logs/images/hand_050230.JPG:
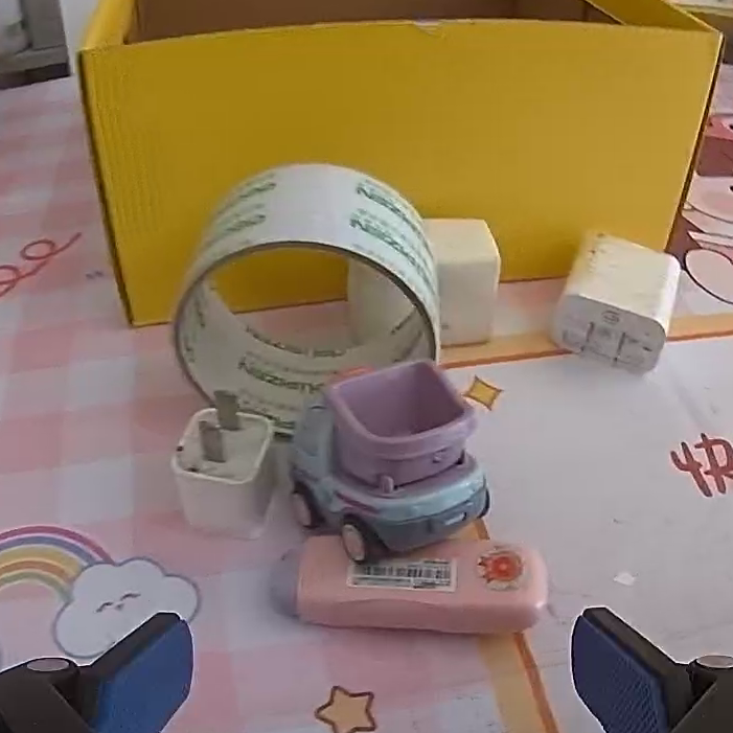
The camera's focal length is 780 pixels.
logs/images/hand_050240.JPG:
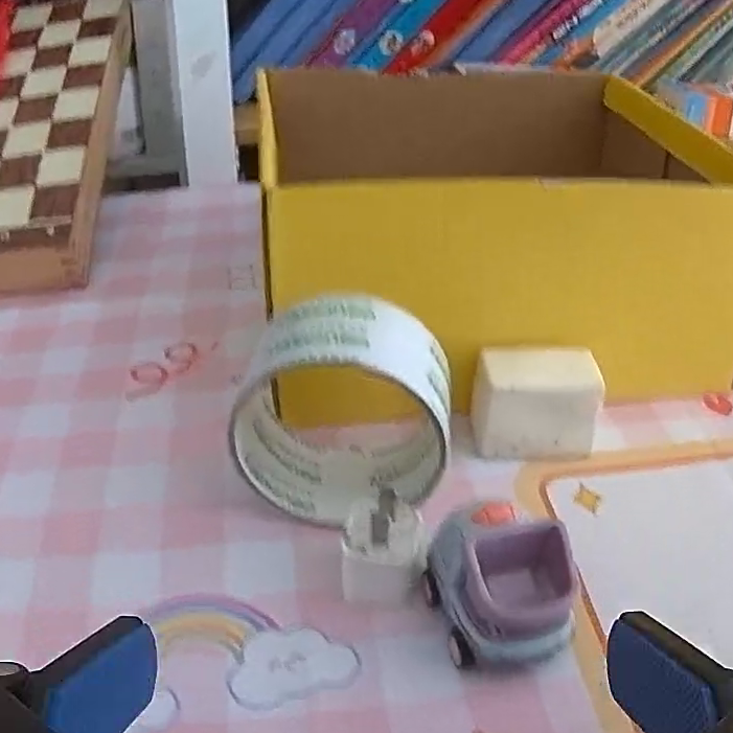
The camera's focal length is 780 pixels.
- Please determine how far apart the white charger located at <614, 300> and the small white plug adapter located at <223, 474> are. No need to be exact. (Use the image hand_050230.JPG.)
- 16cm
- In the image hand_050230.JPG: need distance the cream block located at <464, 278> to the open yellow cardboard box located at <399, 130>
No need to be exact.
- 6cm
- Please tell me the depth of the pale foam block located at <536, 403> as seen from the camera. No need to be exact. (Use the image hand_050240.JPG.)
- 33cm
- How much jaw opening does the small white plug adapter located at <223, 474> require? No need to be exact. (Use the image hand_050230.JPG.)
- 3cm
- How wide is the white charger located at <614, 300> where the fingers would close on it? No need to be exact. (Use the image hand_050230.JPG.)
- 4cm
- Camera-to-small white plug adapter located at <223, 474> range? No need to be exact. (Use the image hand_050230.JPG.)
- 22cm
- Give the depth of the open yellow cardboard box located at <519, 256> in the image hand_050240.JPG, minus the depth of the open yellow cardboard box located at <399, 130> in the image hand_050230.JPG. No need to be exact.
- 5cm
